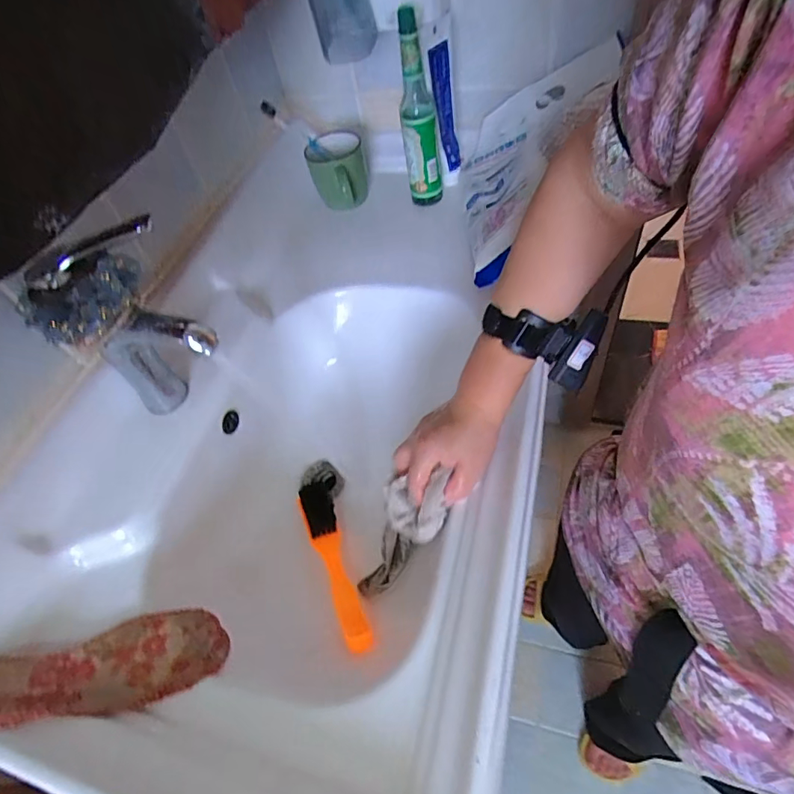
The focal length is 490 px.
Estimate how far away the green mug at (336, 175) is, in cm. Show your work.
Opposite edges: (336, 130), (336, 210)
True span parallel to the image plane ≈ 12.2 cm
Span in pixels = 210 - 130 = 80 px
Depth = focal length * true span / span in pixels = 490 * 12.2 / 80 = 74.7 cm
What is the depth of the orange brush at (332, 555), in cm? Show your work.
Opposite edges: (310, 480), (362, 653)
True span parallel to the image plane ≈ 19.8 cm
Span in pixels = sqrt((362 - 310)^2 + (653 - 480)^2) = 181 px
Depth = focal length * true span / span in pixels = 490 * 19.8 / 181 = 53.6 cm
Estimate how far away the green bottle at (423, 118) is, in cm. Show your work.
Opposite edges: (406, 5), (426, 206)
True span parallel to the image plane ≈ 27.4 cm
Span in pixels = sqrt((426 - 406)^2 + (206 - 5)^2) = 202 px
Depth = focal length * true span / span in pixels = 490 * 27.4 / 202 = 66.5 cm
